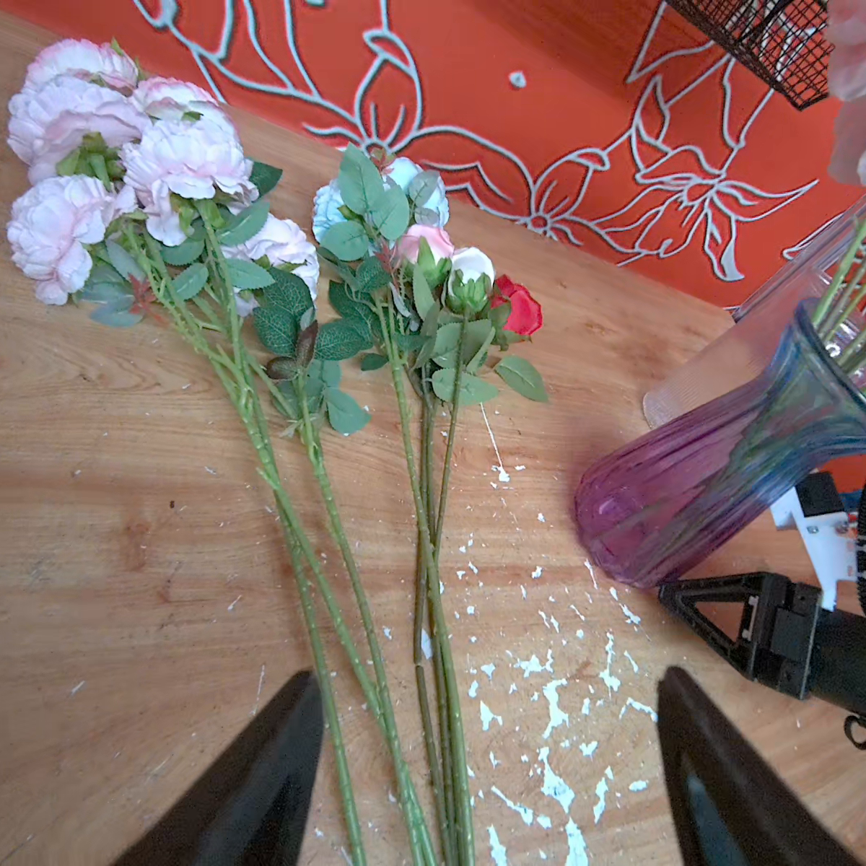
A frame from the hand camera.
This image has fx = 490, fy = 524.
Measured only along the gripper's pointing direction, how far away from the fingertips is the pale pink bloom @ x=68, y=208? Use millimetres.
Ignoring sideways offset, the pale pink bloom @ x=68, y=208 is ahead of the fingertips along the approach axis by 230mm.
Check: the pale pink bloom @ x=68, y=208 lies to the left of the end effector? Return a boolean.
true
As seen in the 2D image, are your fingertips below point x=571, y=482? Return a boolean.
True.
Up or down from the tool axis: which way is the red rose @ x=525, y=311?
In the gripper's own frame, pointing straight at the red rose @ x=525, y=311 requires the gripper to move down.
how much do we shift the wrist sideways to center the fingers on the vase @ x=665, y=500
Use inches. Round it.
The horizontal offset in the image from the tool tip to the vase @ x=665, y=500 is 5in right.
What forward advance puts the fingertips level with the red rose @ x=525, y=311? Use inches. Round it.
Only counting the approach direction, the red rose @ x=525, y=311 is forward of the fingertip plane by 16in.
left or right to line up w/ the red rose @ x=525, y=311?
The side of the gripper that the red rose @ x=525, y=311 is on is the right.
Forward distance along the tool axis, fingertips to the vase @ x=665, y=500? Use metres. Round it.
Along the tool axis, the vase @ x=665, y=500 sits beyond the tool tip by 0.22m.
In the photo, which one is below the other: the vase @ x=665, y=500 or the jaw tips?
In the photo, the jaw tips are below the vase @ x=665, y=500.
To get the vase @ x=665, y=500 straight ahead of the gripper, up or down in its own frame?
In the tool frame, pointing straight at the vase @ x=665, y=500 requires the gripper to move down.
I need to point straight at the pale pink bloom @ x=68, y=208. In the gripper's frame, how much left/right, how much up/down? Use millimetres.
In the gripper frame, pointing the fingers straight at the pale pink bloom @ x=68, y=208 calls for a shift of 229mm left and 63mm up.
